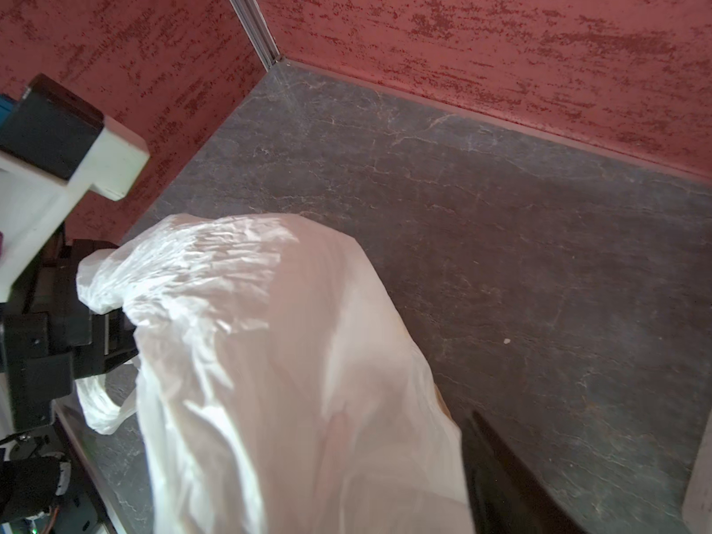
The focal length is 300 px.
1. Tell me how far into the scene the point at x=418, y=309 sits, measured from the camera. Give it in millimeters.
390 millimeters
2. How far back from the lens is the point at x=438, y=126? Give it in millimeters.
494 millimeters
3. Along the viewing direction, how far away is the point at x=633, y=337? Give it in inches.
12.5 inches
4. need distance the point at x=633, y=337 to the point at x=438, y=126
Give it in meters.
0.378 meters
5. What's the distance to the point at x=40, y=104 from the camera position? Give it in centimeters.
12.6 centimeters
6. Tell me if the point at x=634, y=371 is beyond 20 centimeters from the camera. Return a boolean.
true
